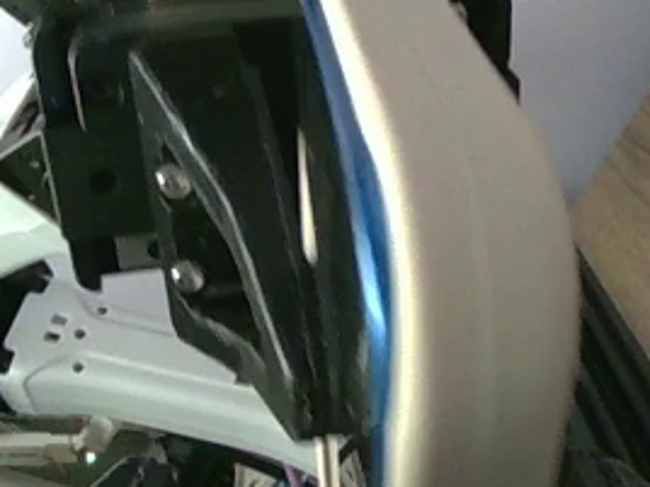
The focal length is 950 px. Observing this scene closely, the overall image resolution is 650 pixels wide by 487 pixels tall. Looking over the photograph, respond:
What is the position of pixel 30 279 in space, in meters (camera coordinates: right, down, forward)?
(-0.157, 0.019, 0.514)

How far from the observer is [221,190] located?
0.494 ft

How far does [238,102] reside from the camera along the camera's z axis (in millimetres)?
162

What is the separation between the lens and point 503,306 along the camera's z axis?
68 millimetres

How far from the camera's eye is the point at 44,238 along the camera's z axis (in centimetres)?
40.1

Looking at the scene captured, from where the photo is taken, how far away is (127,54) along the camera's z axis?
0.18 m

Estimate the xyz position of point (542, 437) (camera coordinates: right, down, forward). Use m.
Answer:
(0.016, 0.014, 0.071)

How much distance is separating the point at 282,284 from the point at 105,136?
3.29 inches

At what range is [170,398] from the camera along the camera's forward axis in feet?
1.61

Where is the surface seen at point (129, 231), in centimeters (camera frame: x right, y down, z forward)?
(-4.4, -0.3, 21.6)

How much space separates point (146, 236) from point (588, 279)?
49.7 cm

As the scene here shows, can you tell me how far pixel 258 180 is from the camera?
151mm

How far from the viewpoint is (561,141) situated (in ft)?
2.55

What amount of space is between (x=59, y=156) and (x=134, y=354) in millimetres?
302

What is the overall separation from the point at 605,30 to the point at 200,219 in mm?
628

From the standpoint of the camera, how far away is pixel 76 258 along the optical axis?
8.42 inches
